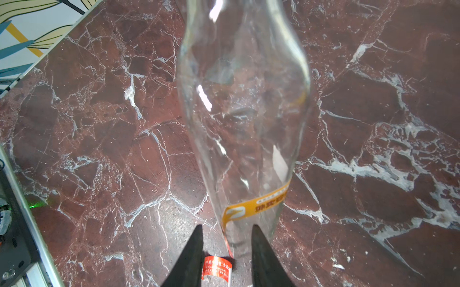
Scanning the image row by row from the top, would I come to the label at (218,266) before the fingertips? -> No.
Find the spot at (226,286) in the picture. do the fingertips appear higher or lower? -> Higher.
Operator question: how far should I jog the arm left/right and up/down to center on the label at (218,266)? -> 1.1 centimetres to the left and 14.6 centimetres down.
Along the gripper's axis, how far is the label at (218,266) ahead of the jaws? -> 6.0 centimetres.
